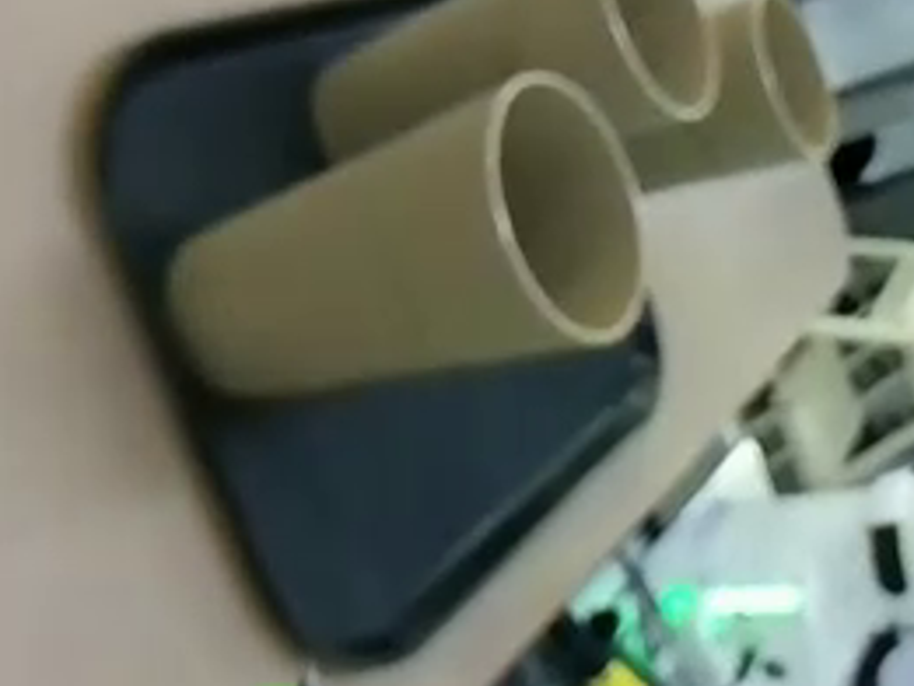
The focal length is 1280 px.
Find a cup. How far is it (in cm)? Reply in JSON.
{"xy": [474, 239], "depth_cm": 36.7}
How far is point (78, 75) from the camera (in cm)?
44.8
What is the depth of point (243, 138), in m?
0.512
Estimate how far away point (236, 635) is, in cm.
43.9
